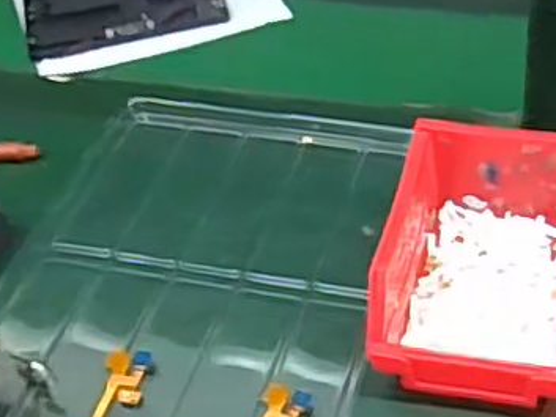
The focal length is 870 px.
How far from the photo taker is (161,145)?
0.618 m

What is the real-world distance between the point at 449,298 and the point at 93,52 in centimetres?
38.2

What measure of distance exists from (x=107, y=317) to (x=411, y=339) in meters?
0.178

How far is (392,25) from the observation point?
2.393 feet

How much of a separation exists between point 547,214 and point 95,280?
0.889 feet

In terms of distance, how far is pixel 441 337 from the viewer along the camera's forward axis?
18.13 inches

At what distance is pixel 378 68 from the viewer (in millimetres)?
701

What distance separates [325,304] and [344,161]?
0.120 meters

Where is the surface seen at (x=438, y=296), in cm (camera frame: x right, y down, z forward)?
(8.9, 4.9, 47.9)

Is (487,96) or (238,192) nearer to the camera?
(238,192)

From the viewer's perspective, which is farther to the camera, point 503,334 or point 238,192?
point 238,192

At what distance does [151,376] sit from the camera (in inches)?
19.03

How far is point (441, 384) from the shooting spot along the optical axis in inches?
16.79

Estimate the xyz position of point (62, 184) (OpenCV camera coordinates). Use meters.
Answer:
(-0.135, -0.014, 0.599)

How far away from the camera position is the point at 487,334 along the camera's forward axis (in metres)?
0.460

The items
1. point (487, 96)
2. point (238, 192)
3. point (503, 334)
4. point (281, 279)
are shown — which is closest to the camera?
point (503, 334)

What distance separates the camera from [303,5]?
29.58 inches

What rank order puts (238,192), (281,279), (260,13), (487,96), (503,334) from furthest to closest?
(260,13)
(487,96)
(238,192)
(281,279)
(503,334)

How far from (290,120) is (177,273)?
0.156 m

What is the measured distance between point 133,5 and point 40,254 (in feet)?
0.971

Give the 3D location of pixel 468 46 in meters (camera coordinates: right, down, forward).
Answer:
(0.153, -0.131, 0.697)

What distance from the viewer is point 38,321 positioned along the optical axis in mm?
526

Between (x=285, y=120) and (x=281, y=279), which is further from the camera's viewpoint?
(x=285, y=120)
